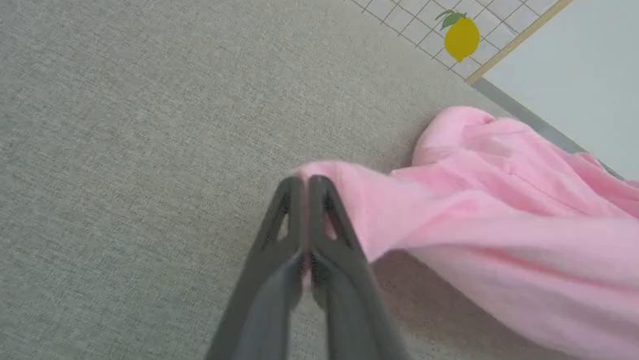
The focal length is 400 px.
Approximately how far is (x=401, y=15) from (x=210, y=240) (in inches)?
29.67

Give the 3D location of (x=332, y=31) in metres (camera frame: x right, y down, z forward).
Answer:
(0.010, -0.121, 0.325)

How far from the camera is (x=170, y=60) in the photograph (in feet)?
0.72

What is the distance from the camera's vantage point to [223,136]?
0.21m

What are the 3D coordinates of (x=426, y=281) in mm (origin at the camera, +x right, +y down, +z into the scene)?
(62, 59, 243)

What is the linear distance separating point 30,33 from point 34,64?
1.9cm

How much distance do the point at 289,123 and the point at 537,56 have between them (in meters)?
0.96

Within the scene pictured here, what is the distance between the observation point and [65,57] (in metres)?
0.19

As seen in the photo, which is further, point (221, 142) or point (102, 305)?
point (221, 142)

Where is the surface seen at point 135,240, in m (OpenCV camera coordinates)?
(-0.079, 0.026, 0.168)

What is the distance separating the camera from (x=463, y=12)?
2.569 ft

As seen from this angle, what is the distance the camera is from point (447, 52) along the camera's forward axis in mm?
848

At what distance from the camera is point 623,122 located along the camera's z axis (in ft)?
3.58

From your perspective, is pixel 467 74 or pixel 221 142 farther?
pixel 467 74

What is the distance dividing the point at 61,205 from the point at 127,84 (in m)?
0.07

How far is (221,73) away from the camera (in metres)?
0.23

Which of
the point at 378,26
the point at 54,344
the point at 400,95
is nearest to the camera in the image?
the point at 54,344

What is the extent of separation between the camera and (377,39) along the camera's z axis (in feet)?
1.19

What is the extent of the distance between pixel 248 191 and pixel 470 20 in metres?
0.74

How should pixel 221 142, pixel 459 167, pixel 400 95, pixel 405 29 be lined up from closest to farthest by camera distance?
pixel 221 142 → pixel 459 167 → pixel 400 95 → pixel 405 29

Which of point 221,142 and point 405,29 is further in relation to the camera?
point 405,29

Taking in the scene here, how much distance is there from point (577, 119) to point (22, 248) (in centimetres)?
126.3

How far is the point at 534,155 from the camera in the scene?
0.990ft
